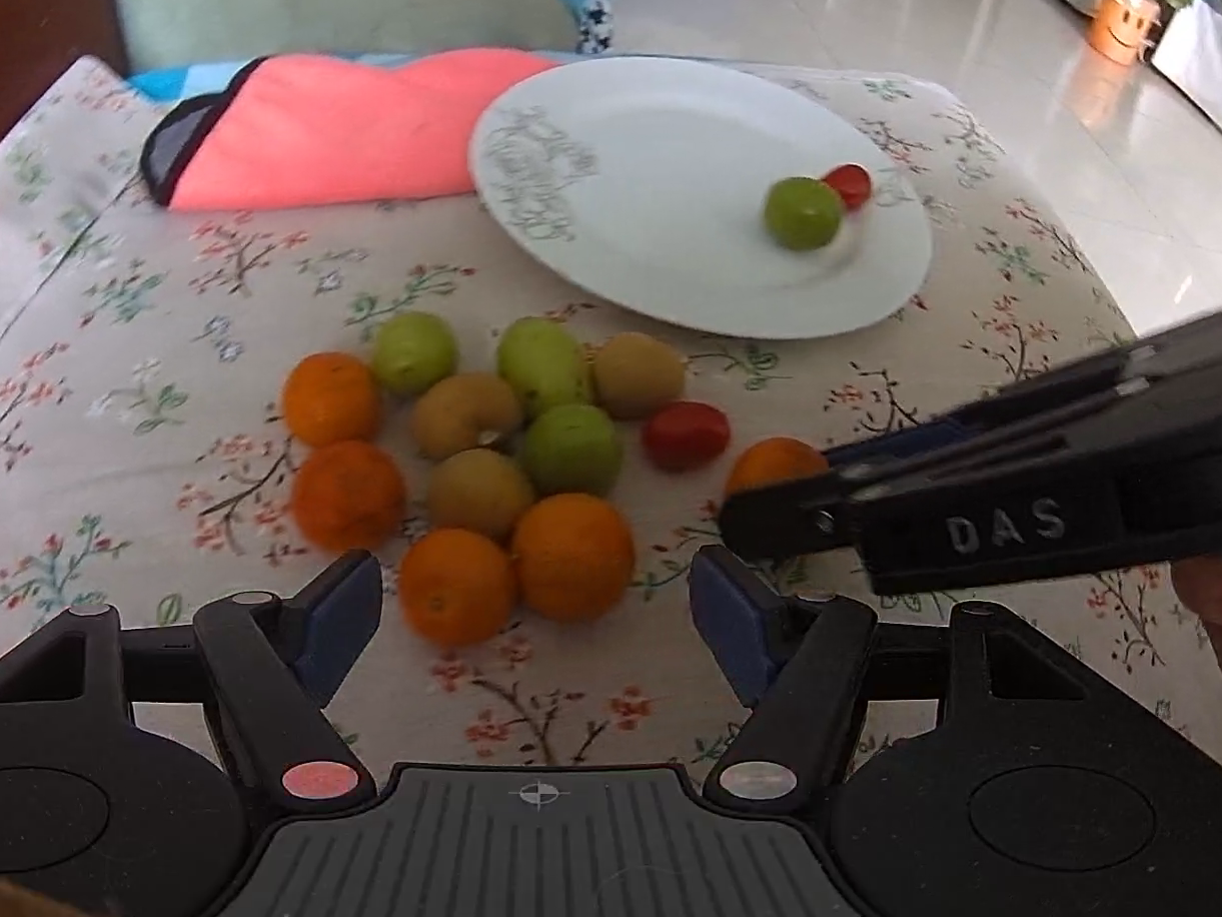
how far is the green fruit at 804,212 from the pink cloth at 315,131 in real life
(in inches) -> The distance separating the pink cloth at 315,131 and the green fruit at 804,212 is roughly 8.4 inches.
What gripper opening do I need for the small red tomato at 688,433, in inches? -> The estimated width of the small red tomato at 688,433 is 1.1 inches.
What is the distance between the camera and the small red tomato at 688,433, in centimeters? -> The distance between the lens and the small red tomato at 688,433 is 21.7 centimeters.
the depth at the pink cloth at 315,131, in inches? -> In this image, the depth of the pink cloth at 315,131 is roughly 12.3 inches.
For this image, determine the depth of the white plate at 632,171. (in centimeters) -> Measured from the camera, the white plate at 632,171 is 32.3 centimeters away.
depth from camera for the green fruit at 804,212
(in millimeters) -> From the lens, the green fruit at 804,212 is about 282 millimeters away.
